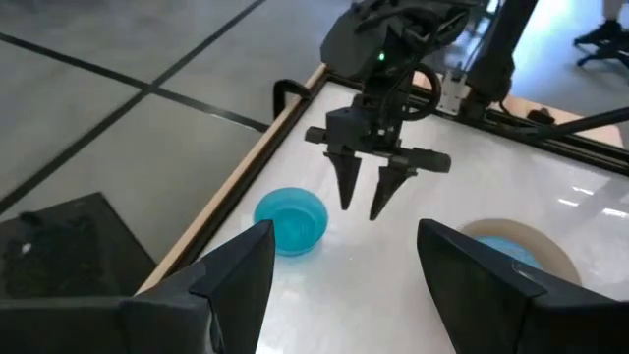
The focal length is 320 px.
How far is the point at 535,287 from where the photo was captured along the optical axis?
0.06 metres

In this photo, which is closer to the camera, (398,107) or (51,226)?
(398,107)

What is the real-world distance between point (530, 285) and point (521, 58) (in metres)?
3.20

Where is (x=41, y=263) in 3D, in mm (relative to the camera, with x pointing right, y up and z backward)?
(-594, -178, -678)

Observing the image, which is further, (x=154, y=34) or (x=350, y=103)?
(x=154, y=34)

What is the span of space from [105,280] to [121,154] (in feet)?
4.21

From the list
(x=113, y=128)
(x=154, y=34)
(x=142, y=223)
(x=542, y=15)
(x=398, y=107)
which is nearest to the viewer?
(x=398, y=107)

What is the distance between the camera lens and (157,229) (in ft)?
4.74

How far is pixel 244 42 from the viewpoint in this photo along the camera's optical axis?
2.51m

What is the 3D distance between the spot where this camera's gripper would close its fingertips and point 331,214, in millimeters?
483

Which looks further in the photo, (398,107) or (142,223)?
(142,223)

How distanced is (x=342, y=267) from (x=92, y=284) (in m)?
0.53

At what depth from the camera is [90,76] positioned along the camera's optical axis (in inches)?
83.80

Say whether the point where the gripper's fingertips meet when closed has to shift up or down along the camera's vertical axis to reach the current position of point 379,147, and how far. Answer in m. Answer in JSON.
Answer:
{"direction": "up", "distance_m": 0.056}

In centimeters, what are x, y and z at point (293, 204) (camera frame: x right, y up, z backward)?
(-4.0, -3.9, -53.7)

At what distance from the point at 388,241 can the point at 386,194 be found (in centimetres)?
21.5

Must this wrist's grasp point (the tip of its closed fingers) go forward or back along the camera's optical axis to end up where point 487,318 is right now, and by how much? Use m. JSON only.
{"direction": "back", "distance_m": 0.040}

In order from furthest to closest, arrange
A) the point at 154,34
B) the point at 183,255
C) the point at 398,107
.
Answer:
the point at 154,34 > the point at 183,255 > the point at 398,107

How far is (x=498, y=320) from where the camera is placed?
0.07 m

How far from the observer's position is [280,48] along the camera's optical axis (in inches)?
97.89

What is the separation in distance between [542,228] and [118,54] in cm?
273.2

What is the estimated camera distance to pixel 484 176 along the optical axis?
67.8 cm

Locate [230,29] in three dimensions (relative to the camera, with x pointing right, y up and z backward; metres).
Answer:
(-0.724, 1.264, -2.639)

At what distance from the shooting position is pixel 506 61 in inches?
23.78

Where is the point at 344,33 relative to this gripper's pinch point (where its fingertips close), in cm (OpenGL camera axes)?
(1.7, 16.6, -20.8)

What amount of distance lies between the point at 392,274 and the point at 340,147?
26.0cm

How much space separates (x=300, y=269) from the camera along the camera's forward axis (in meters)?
0.52
